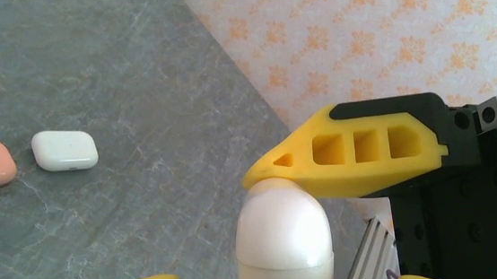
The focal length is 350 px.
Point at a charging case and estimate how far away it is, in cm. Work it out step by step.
Position in the image: (65, 151)
Edges: (65, 131), (65, 170)
Apparent size = 170 - 131 = 39 px
True size ~ 4.2 cm
Depth = focal length * true size / apparent size = 350 * 4.2 / 39 = 37.7 cm
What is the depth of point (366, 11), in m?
0.674
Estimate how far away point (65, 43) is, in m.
0.467
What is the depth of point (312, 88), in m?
0.768
